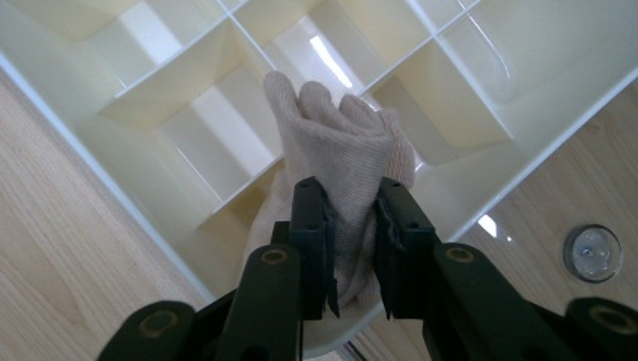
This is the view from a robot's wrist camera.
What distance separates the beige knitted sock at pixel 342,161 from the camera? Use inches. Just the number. 3.4
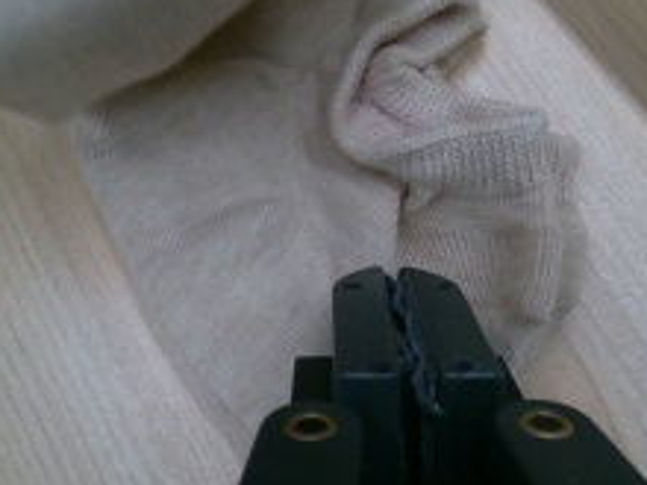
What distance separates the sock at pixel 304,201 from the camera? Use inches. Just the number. 4.4
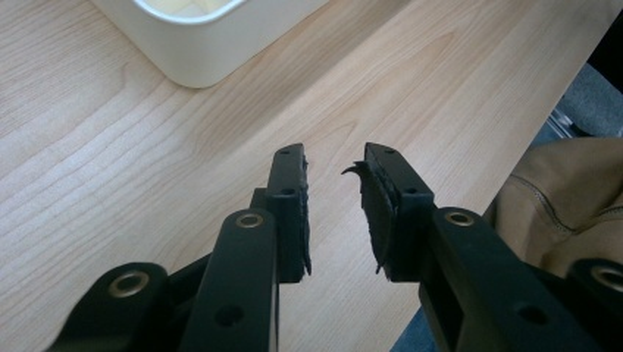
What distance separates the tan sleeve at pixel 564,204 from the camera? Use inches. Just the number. 11.6
